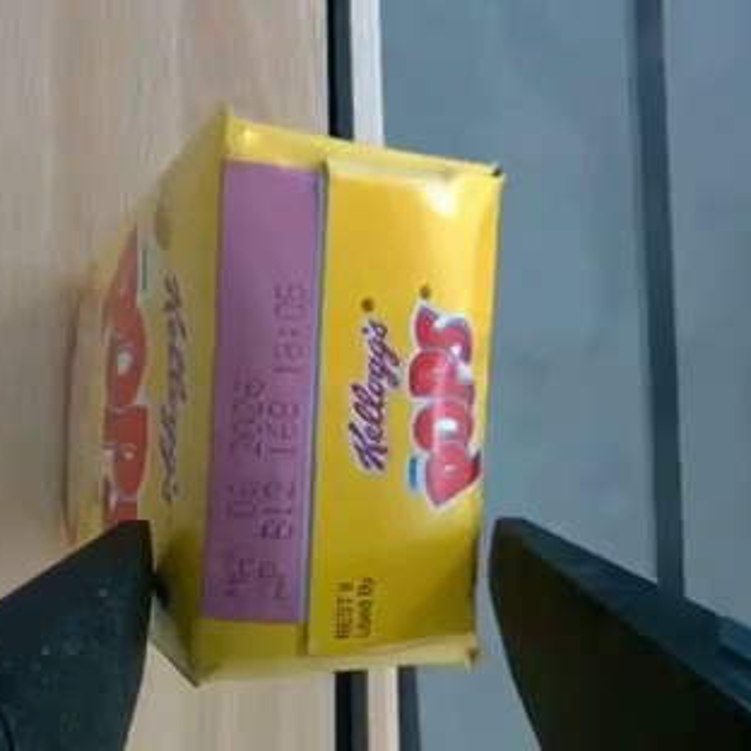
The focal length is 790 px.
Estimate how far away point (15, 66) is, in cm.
20.0
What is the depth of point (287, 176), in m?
0.10
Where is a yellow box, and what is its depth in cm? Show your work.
Position in the image: (285, 326)
Opposite edges: (264, 674), (294, 133)
Size in the image = sqrt((294 - 264)**2 + (674 - 133)**2) = 542 px
Real size ~ 6.7 cm
Distance = focal length * real size / size in the image = 790 * 6.7 / 542 = 9.8 cm
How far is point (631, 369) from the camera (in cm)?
144.0
